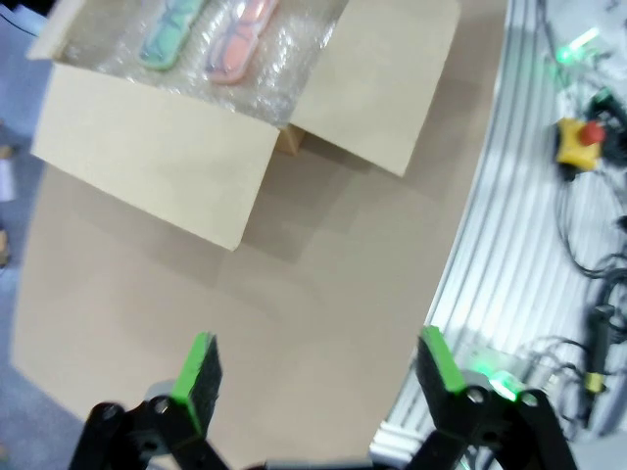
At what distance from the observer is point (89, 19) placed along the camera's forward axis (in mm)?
361

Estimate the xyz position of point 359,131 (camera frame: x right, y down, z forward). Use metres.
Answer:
(0.043, -0.102, 0.323)

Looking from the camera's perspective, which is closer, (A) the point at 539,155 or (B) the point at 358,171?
(B) the point at 358,171

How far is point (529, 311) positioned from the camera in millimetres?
530

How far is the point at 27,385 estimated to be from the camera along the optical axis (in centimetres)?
113.7

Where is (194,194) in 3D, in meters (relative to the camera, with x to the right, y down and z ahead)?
(-0.119, -0.046, 0.343)

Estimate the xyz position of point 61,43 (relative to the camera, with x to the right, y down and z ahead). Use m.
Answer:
(-0.335, -0.262, 0.334)

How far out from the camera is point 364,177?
1.355 feet

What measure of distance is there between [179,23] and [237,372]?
472mm

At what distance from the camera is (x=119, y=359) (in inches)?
16.60

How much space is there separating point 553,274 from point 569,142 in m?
0.24

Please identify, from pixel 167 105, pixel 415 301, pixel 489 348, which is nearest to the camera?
pixel 167 105

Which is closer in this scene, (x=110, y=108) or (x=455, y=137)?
(x=110, y=108)

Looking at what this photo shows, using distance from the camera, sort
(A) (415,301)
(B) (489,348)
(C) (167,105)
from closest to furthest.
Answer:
(C) (167,105)
(A) (415,301)
(B) (489,348)

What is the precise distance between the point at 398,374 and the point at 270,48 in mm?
442

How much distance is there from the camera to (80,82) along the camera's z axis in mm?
342

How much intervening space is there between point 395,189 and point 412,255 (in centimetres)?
8.0

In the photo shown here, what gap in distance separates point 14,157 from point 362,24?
178.5 cm

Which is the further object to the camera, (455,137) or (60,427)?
(60,427)

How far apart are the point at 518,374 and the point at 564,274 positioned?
7.87 inches

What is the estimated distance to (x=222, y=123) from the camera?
326 millimetres

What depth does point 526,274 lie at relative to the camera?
53.6cm

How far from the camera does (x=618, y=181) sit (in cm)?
53.1
